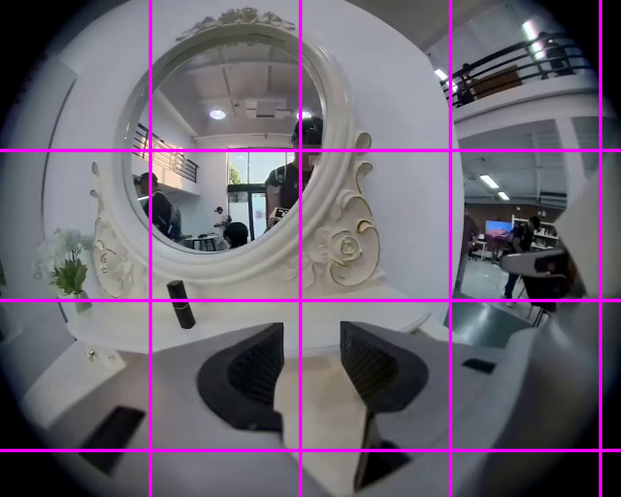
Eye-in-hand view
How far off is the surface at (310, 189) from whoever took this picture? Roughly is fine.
23 cm.
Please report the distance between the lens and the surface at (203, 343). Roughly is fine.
6 cm, roughly.
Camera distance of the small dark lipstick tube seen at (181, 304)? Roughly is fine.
Somewhere near 16 cm.
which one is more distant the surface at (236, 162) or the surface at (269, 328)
Probably the surface at (236, 162).
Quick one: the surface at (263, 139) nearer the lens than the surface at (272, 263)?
No
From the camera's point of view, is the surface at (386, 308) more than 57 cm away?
No
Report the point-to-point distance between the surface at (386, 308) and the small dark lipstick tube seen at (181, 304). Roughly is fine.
Around 33 cm.
